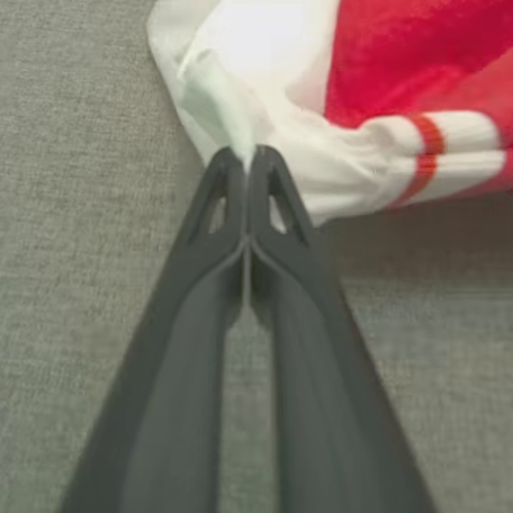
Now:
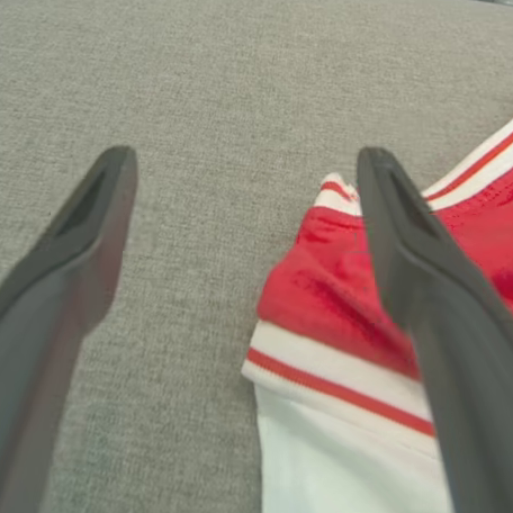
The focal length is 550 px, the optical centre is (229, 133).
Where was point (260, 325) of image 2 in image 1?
moved
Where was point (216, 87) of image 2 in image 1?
out of view
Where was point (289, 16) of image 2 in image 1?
out of view
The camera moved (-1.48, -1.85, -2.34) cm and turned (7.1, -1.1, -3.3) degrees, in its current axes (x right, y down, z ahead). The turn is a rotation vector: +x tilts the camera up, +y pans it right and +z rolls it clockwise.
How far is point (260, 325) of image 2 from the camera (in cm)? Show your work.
Match in image 1: it moved, so can't triangulate
Depth ≈ 15.6 cm
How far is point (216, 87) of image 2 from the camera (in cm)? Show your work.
Match in image 1: out of view, so can't triangulate
Depth ≈ 26.3 cm
